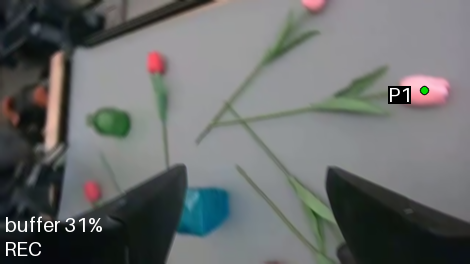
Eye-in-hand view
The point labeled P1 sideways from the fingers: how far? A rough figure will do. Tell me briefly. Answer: 21 cm right or so.
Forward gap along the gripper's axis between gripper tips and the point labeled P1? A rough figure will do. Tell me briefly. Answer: Around 18 cm forward.
